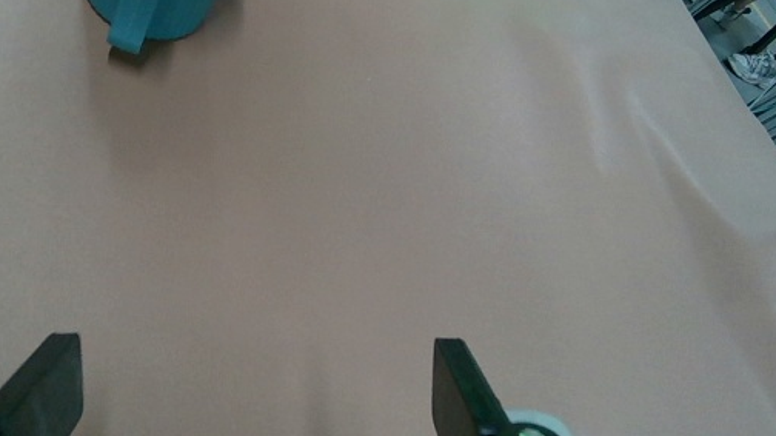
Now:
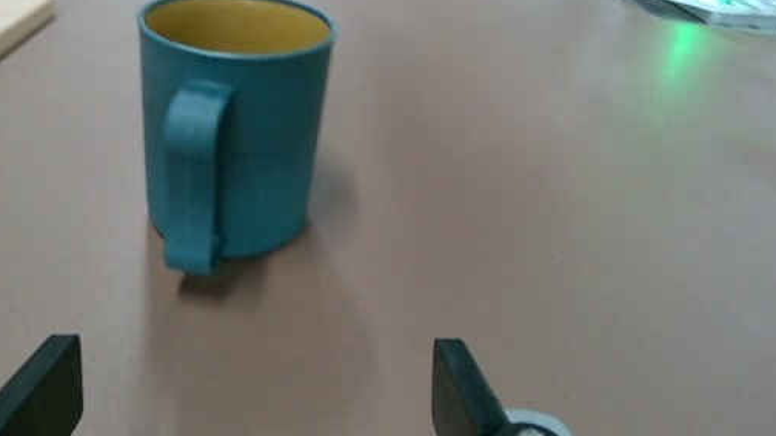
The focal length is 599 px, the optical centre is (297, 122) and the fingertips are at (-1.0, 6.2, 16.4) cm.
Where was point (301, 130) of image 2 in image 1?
out of view
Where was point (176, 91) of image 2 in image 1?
out of view
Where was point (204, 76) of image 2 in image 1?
out of view
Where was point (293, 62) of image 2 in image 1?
out of view
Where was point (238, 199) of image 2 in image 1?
[165, 4]
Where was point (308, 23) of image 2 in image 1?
out of view
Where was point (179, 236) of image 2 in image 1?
[122, 28]
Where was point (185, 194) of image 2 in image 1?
[134, 2]
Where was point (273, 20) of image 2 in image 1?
out of view
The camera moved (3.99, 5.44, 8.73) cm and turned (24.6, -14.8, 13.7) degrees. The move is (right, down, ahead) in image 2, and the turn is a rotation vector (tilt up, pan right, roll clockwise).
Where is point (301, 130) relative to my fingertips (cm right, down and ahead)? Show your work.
Match in image 1: out of view, so can't triangulate
Estimated depth: about 23.3 cm
Right of the camera = (x - centre x) * depth / focal length = (301 - 297) * 23.3 / 599 = 0.2 cm
Down from the camera = (y - centre y) * depth / focal length = (130 - 122) * 23.3 / 599 = 0.3 cm
From the fingertips = (right, down, depth) - fingertips = (0.2, 0.3, 23.3) - (-1.0, 6.2, 16.4) = (1.2, -5.9, 6.9) cm
Between the fingers? no
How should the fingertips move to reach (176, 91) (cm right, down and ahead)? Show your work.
Match in image 1: out of view, so can't triangulate
Estimated depth: about 21.4 cm
Right of the camera = (x - centre x) * depth / focal length = (176 - 297) * 21.4 / 599 = -4.3 cm
Down from the camera = (y - centre y) * depth / focal length = (91 - 122) * 21.4 / 599 = -1.1 cm
From the fingertips = (right, down, depth) - fingertips = (-4.3, -1.1, 21.4) - (-1.0, 6.2, 16.4) = (-3.3, -7.3, 5.0) cm
Between the fingers? no
